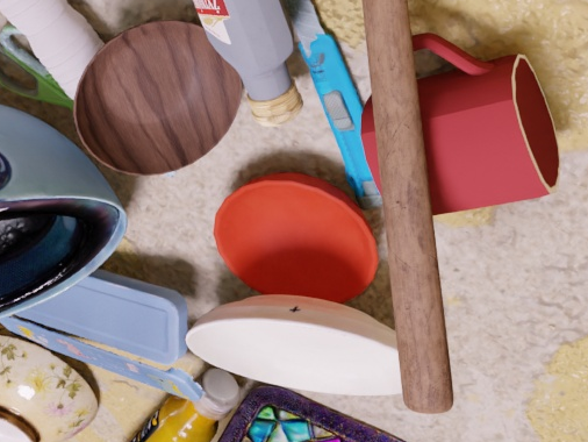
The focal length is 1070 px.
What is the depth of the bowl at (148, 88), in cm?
74.0
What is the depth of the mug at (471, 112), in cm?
66.3
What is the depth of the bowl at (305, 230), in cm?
78.9
